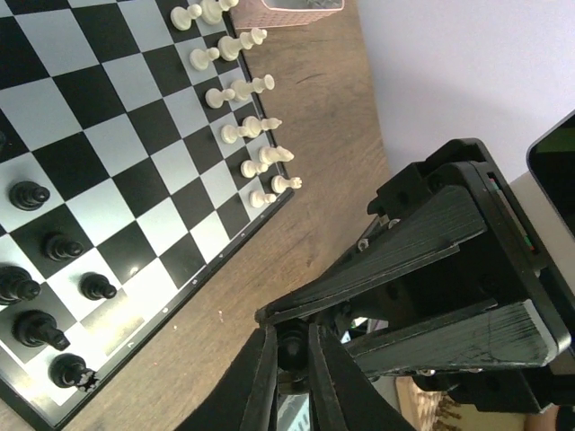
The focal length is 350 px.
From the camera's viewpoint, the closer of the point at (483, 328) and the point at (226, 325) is the point at (483, 328).
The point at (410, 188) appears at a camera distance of 153 mm.
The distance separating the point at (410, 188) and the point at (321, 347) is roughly 96 mm.
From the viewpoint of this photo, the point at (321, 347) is 78 mm away.
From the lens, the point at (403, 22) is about 589 mm away.
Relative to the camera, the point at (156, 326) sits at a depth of 247 mm.
